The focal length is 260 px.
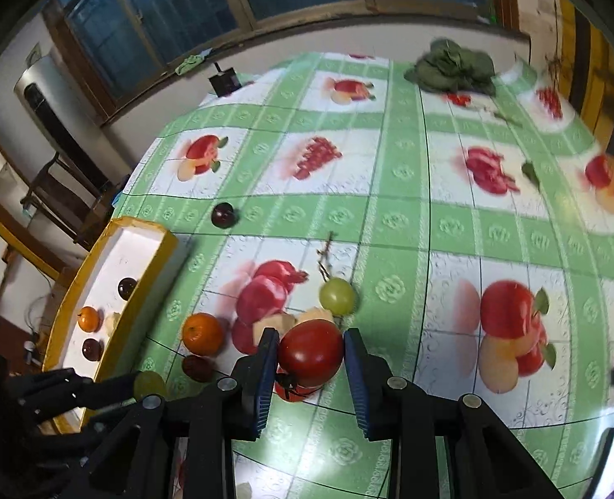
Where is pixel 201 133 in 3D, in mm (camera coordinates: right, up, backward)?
(-177, 200, -379)

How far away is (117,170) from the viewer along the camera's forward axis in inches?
58.58

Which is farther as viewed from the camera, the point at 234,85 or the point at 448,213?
the point at 234,85

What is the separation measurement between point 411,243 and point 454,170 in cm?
11.6

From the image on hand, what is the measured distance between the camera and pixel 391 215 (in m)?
0.229

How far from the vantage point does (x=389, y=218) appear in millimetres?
228

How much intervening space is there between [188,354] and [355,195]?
224 mm

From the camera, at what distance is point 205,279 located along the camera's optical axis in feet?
0.814

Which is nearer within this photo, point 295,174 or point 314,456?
point 314,456

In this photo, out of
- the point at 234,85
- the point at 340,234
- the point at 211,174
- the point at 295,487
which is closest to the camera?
the point at 295,487

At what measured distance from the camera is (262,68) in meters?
1.079

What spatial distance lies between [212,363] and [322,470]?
12.5cm

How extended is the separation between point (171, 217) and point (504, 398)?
42.3cm

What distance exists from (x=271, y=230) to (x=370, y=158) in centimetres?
14.3

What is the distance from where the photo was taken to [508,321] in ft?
0.478

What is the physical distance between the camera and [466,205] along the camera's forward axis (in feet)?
0.700

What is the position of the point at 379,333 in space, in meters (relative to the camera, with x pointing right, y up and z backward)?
(0.052, -0.060, -0.174)

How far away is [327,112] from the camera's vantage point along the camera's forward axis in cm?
37.4

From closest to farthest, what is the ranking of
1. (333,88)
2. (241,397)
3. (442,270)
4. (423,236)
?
(241,397)
(442,270)
(423,236)
(333,88)

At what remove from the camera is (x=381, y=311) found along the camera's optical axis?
182 millimetres

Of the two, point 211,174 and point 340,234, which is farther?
point 211,174

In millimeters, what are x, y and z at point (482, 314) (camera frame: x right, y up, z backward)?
(133, -46, -157)

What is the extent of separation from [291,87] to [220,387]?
47.6 cm
